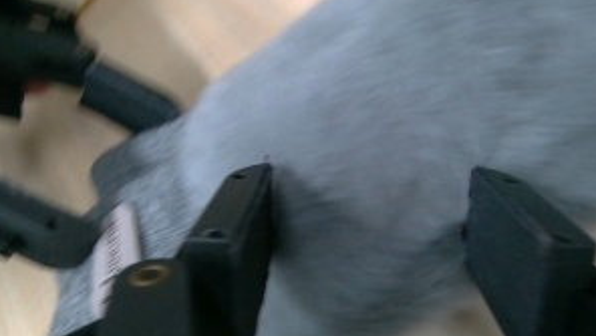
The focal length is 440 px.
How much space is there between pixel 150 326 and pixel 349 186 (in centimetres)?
6.3

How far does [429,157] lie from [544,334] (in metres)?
0.049

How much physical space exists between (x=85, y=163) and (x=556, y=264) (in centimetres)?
22.4

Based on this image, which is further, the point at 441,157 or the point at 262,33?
the point at 262,33

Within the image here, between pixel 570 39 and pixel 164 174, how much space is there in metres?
0.128

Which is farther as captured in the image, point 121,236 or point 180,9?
point 180,9

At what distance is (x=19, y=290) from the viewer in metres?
0.230

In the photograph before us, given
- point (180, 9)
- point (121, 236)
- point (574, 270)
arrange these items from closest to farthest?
point (574, 270)
point (121, 236)
point (180, 9)

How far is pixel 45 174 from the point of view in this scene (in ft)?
0.797

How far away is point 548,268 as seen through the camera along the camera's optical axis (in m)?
0.064

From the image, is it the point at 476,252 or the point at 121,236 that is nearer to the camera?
the point at 476,252

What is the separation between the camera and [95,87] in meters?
0.174

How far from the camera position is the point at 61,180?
23.6cm

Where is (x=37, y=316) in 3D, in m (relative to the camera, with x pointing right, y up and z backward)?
(-0.126, -0.072, -0.220)

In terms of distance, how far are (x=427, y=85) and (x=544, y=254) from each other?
0.189 feet

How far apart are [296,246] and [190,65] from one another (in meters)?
0.139

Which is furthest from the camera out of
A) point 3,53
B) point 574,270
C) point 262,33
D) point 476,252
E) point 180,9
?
point 180,9

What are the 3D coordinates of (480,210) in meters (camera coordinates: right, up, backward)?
(0.040, -0.009, -0.093)

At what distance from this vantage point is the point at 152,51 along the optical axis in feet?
0.754

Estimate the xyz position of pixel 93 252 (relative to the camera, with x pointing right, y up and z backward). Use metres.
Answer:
(-0.064, -0.026, -0.141)

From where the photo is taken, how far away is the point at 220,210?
0.082 meters

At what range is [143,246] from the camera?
13.9cm

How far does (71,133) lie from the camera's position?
24.1cm
